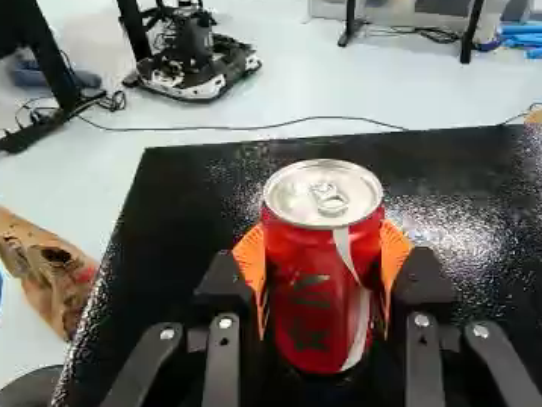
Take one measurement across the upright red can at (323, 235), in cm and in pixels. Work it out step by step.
True size ≈ 11.2 cm
Opposite edges: (323, 159), (323, 372)
Size in pixels = 372 - 159 = 213 px
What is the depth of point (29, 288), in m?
1.02
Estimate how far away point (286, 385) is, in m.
0.20
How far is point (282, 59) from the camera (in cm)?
244.0
